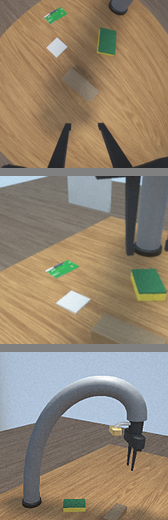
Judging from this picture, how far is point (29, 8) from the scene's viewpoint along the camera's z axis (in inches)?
46.61

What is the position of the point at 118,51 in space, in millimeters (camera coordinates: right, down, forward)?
(138, -129, 387)

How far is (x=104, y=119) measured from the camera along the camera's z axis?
0.393 m

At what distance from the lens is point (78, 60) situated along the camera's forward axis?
37.6 centimetres

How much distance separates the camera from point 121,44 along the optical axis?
0.387 metres

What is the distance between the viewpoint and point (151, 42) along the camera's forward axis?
0.400 meters

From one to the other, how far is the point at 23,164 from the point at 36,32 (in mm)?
656

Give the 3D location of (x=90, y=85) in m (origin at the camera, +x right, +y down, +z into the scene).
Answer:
(0.021, 0.007, 0.352)

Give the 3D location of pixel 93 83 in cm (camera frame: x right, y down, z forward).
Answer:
(3.6, -0.1, 38.4)

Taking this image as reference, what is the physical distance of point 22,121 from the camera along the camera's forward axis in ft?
1.200

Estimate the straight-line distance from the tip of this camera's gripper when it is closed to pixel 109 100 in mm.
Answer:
258

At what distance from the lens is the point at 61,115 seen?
1.242ft

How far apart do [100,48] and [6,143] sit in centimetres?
61.7

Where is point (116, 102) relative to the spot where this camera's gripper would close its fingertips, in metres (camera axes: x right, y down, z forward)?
(0.126, 0.010, 0.242)

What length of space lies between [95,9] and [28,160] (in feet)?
2.575

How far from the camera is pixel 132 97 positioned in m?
0.400

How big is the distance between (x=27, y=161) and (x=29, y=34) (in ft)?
1.976

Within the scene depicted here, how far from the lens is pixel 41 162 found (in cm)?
37.9

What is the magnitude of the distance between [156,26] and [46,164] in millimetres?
903

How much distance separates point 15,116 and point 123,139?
491 mm
